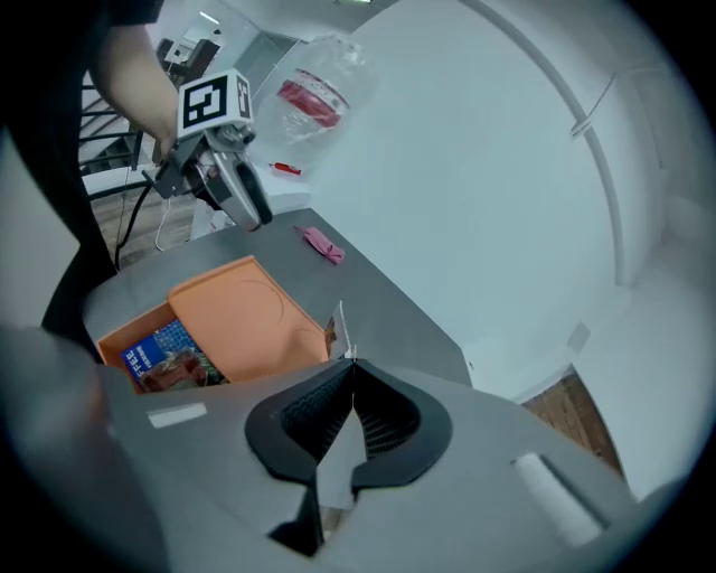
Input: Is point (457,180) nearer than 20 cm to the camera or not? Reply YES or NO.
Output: NO
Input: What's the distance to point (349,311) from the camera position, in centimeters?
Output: Approximately 45.3 cm.
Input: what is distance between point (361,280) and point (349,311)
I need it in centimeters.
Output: ~18.3 cm
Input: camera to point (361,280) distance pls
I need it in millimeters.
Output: I'd say 611 mm.
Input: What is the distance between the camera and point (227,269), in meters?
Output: It's about 0.199 m away.
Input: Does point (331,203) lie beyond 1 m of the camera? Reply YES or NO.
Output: NO
